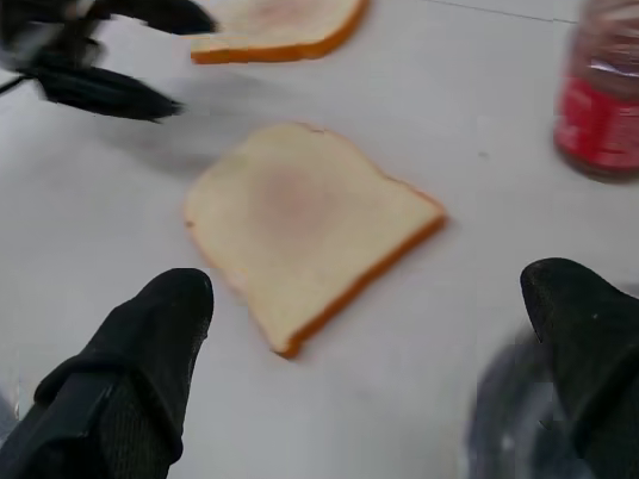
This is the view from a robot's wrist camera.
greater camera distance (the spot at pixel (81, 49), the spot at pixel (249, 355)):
the spot at pixel (81, 49)
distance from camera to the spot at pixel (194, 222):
0.292 meters
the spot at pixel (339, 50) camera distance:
0.356 meters
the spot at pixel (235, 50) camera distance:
0.373 meters
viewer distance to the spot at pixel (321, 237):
0.252 meters
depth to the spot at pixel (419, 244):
0.246 meters
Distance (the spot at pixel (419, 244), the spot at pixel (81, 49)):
0.238 meters
